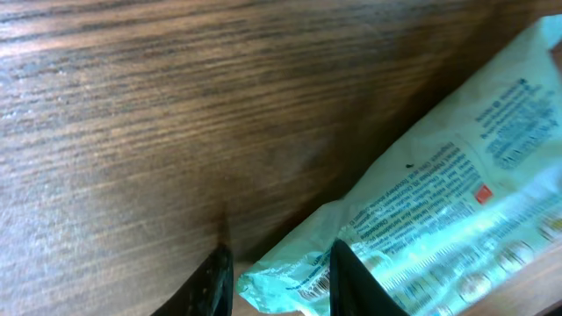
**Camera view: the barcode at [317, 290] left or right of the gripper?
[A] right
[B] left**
A

